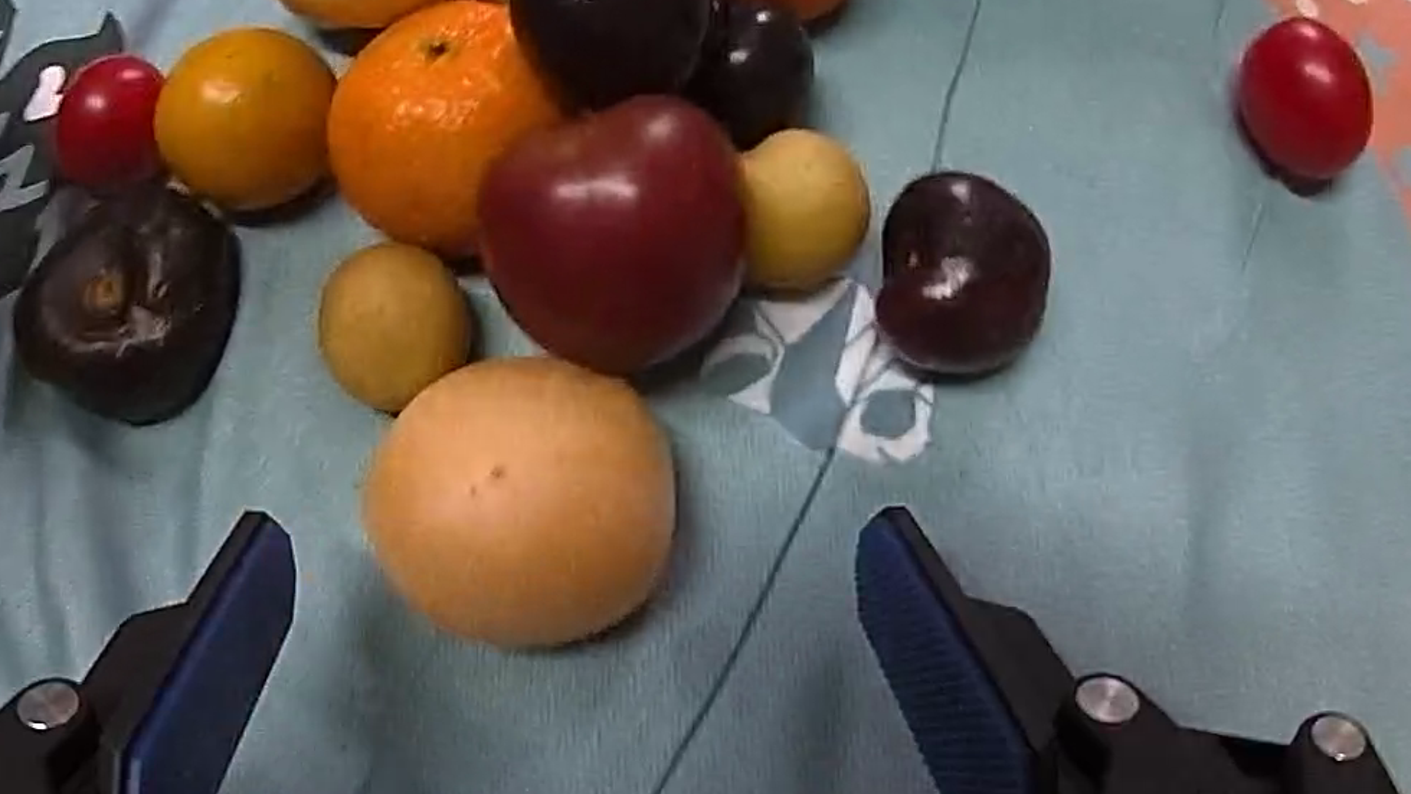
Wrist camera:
Determine the physical width of the pale orange fruit at pixel (521,499). 4.4cm.
distance camera the lone red fruit at pixel (1300,97) 12.6cm.
